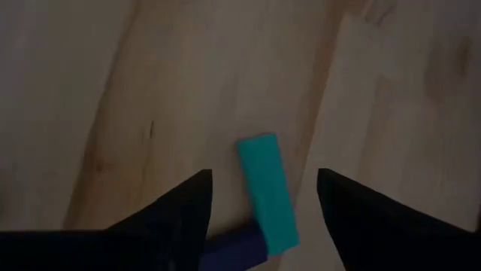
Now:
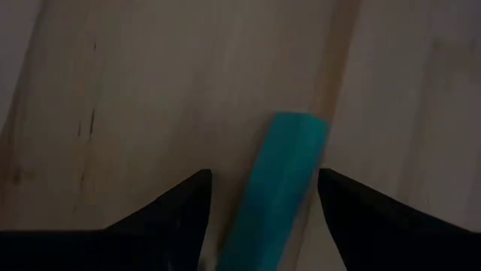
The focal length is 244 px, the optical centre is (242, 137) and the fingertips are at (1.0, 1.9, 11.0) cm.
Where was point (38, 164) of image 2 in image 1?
[115, 158]
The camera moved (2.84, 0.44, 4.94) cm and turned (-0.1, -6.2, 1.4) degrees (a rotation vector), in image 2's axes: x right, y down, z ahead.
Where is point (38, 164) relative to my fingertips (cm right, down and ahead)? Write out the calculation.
Same point in image 1: (115, 158)
Lens distortion: small
Corrected for the turn = (115, 158) rotated by (0.1, 6.2, -1.4) degrees = (147, 159)
Parallax in x = 147 - 38 = 109 px
Pixels from centre = 147 - 242 = -95 px
Depth = (focal length * move right - pixels from centre * move ahead) / parallax = (244 * 2.84 - (-95) * 4.94) / 109 = (692.96 - (-469.3)) / 109 = 1162.26 / 109 = 10.7 cm
Right of the camera = (x - centre x) * depth / focal length = (38 - 242) * 10.7 / 244 = -8.9 cm
Down from the camera = (y - centre y) * depth / focal length = (164 - 137) * 10.7 / 244 = 1.2 cm
From the fingertips = (right, down, depth) - fingertips = (-8.9, 1.2, 10.7) - (1.0, 1.9, 11.0) = (-9.9, -0.7, -0.3) cm
Between the fingers? no
